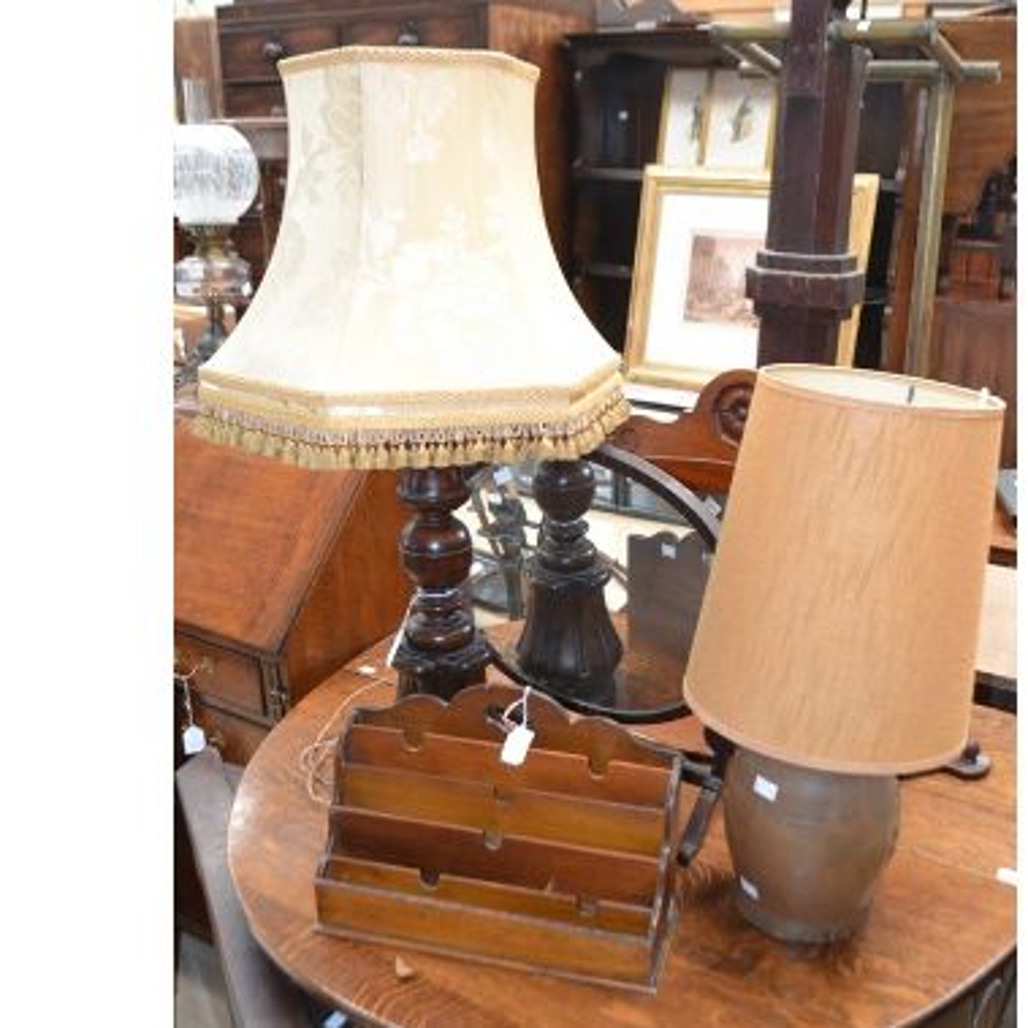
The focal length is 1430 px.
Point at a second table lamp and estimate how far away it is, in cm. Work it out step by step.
Location: (416, 313)
Edge pixels: (383, 47), (454, 693)
Apparent size = √((454 − 383)² + (693 − 47)²) = 650 px
Physical size ≈ 61.0 cm
Depth = focal length × physical size / apparent size = 1430 × 61.0 / 650 = 134.2 cm
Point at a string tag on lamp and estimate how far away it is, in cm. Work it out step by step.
Location: (519, 730)
Edge pixels: (511, 766), (527, 687)
Apparent size = √((527 − 511)² + (766 − 687)²) = 81 px
Physical size ≈ 7.5 cm
Depth = focal length × physical size / apparent size = 1430 × 7.5 / 81 = 132.4 cm
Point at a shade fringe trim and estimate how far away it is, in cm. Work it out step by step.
Location: (413, 440)
Edge pixels: (202, 435), (625, 419)
Apparent size = √((625 − 202)² + (435 − 419)²) = 423 px
Physical size ≈ 40.4 cm
Depth = focal length × physical size / apparent size = 1430 × 40.4 / 423 = 136.6 cm
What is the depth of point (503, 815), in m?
1.33
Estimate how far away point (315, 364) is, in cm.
133.3
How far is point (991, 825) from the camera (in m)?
1.50
